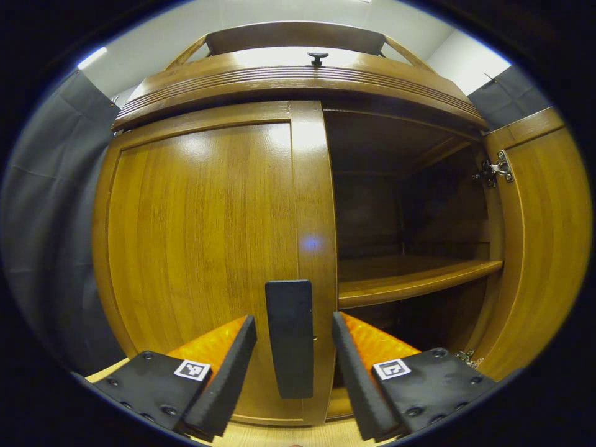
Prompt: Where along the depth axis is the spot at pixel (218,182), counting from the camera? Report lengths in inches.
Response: About 6.5 inches.

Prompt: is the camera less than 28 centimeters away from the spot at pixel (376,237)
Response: No.

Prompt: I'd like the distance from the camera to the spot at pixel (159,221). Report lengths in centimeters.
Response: About 15.8 centimeters.

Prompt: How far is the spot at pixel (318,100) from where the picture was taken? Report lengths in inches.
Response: About 7.1 inches.

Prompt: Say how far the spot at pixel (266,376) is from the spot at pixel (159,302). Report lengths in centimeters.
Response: About 13.9 centimeters.

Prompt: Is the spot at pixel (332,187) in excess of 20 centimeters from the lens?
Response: No.

